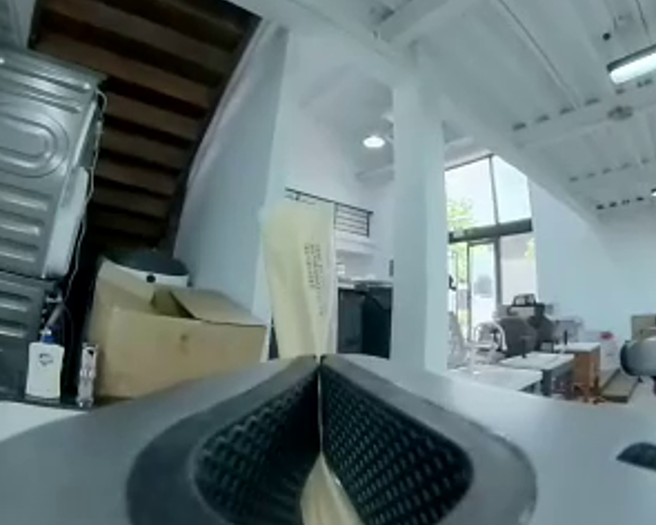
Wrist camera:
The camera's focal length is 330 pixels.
In this image, the depth of the spot at (430, 107) is roughly 2.01 m.
The camera's distance to the spot at (287, 36) comes out to 1.64 m.
Going straight from the spot at (14, 154) to the spot at (374, 194) covers 5.80 m.
Between the spot at (141, 83) and the spot at (374, 194), the one that lies farther from the camera is the spot at (374, 194).
A straight line from the spot at (430, 107) to the spot at (74, 139) would be 2.01 m long.
Between the spot at (612, 134) and the spot at (74, 139), the one lying at greater depth is the spot at (612, 134).
In camera coordinates, the spot at (14, 154) has a depth of 0.89 m.
In the real scene, the spot at (141, 83) and the spot at (612, 134) are separated by 4.60 m, point to point.
